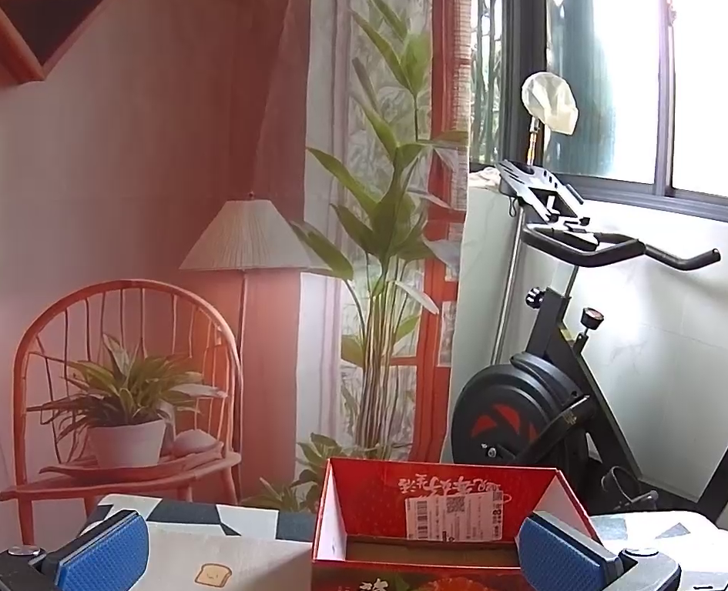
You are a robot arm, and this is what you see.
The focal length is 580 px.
nearer to lens (the point at (x=655, y=207) / the point at (x=400, y=172)):
the point at (x=400, y=172)
dist the point at (x=400, y=172) to the point at (x=230, y=489):
2.3 feet
distant one of the point at (x=28, y=218), the point at (x=602, y=173):
the point at (x=602, y=173)
further back: the point at (x=230, y=489) or the point at (x=485, y=354):
the point at (x=485, y=354)
the point at (x=514, y=273) camera distance:
5.8 feet
measured distance the point at (x=655, y=207) to the point at (x=602, y=173):
0.9 feet
